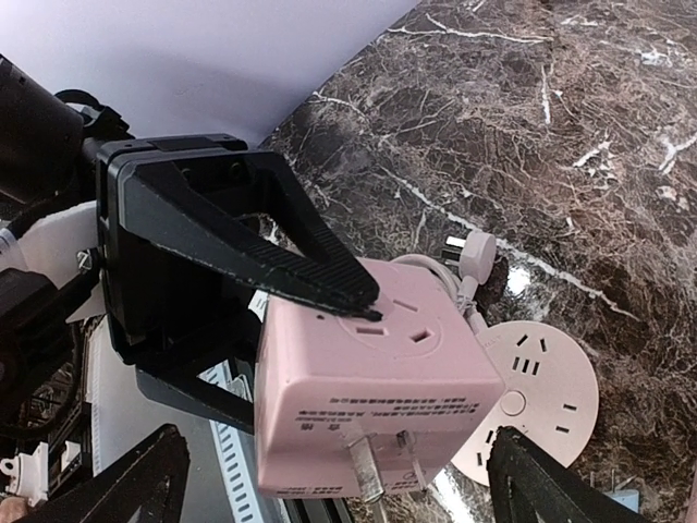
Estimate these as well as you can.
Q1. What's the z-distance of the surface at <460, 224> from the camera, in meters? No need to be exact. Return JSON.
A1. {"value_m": 0.29}

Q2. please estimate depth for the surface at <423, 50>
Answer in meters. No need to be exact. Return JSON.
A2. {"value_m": 0.44}

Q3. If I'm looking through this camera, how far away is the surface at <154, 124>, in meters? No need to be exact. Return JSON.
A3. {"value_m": 0.54}

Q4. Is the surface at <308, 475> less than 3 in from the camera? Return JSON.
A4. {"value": false}

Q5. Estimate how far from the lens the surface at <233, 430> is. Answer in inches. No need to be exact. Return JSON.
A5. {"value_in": 13}

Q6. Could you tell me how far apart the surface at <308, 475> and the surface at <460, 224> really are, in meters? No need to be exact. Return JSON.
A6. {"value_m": 0.24}

